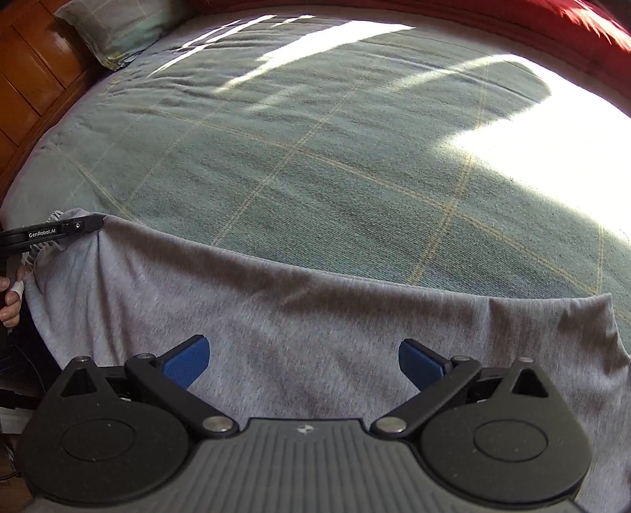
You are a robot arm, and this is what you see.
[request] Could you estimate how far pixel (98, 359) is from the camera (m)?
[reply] Approximately 0.227 meters.
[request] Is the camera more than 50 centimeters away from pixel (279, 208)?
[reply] no
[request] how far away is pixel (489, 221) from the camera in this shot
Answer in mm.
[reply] Pixel (489, 221) sits about 205 millimeters away.
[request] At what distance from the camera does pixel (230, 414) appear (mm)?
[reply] 184 millimeters or so.
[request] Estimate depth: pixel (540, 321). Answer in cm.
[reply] Roughly 15.6 centimeters.
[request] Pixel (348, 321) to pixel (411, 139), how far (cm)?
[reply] Best guess: 19.1 centimeters.
